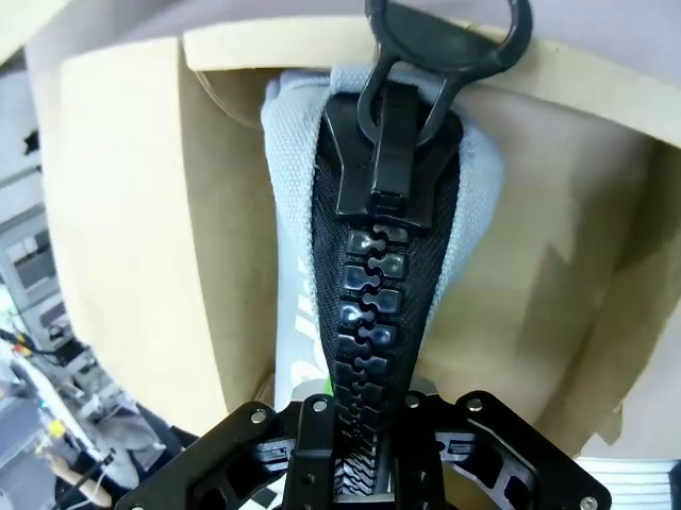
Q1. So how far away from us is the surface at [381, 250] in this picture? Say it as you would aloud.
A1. Three inches

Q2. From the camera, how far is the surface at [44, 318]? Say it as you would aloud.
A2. Fifty-two inches

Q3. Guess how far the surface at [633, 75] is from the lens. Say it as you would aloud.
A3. Three inches

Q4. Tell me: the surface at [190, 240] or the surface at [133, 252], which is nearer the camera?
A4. The surface at [190, 240]

